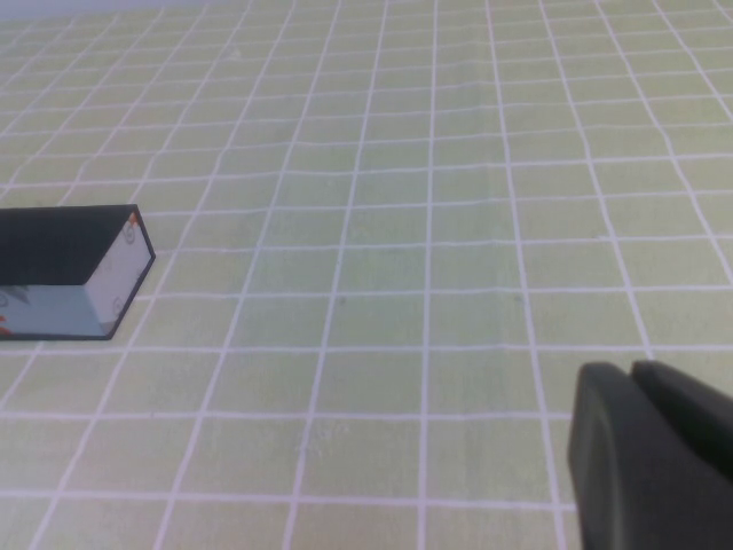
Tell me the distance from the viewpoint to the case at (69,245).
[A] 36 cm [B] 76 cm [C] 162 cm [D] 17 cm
A
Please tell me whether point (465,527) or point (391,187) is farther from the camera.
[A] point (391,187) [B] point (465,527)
A
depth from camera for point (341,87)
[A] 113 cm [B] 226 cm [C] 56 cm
C
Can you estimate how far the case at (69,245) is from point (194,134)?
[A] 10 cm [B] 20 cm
B
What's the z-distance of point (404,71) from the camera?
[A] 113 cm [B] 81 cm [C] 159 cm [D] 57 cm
D
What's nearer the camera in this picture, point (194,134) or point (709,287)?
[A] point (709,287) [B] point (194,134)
A
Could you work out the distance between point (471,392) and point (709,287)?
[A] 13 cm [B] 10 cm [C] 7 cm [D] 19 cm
A
